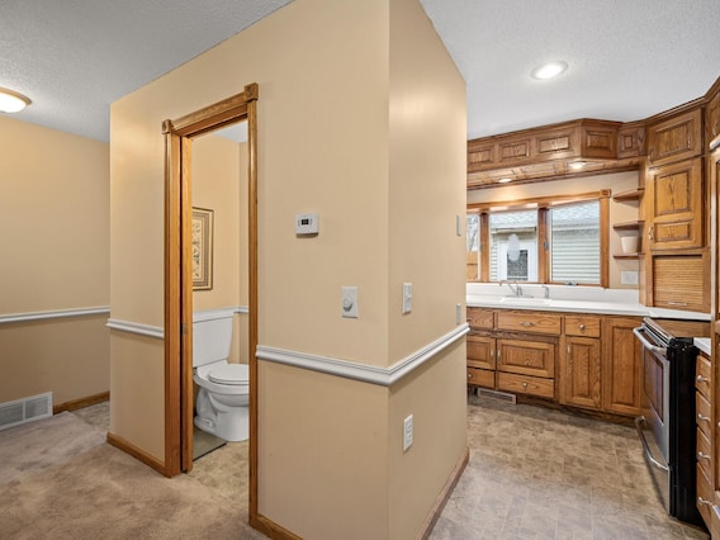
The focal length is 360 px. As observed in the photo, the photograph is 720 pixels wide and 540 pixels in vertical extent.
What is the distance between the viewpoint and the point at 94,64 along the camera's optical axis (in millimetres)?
2056

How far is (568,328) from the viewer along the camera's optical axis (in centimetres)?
300

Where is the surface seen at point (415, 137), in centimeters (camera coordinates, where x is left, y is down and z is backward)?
(-24, -57, -157)

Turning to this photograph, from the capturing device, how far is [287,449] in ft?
5.24

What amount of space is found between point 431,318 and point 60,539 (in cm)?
197

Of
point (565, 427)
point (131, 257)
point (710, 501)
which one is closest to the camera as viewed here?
point (710, 501)

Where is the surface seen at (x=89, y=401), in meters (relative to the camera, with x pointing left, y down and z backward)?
(2.43, 1.18, -3.21)

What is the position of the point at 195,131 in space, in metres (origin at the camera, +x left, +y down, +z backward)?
(0.93, -0.78, -2.03)

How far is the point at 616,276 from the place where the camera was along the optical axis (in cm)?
332

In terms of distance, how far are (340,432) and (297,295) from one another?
1.92 feet

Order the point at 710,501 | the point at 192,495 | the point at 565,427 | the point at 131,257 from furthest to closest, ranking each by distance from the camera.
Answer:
the point at 565,427
the point at 131,257
the point at 192,495
the point at 710,501

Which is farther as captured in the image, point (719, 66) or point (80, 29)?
point (719, 66)

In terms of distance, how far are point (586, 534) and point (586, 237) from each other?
2.60 meters

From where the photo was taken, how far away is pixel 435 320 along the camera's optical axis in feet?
5.97

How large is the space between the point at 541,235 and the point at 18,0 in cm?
402

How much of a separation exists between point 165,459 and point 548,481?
7.29 ft

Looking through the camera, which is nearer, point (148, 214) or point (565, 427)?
point (148, 214)

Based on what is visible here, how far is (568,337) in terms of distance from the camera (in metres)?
3.01

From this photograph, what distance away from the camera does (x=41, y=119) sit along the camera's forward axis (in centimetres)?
285

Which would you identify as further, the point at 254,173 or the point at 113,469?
the point at 113,469

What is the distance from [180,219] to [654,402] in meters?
2.95

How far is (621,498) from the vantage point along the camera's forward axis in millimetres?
1954

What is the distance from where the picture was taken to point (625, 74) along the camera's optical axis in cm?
221
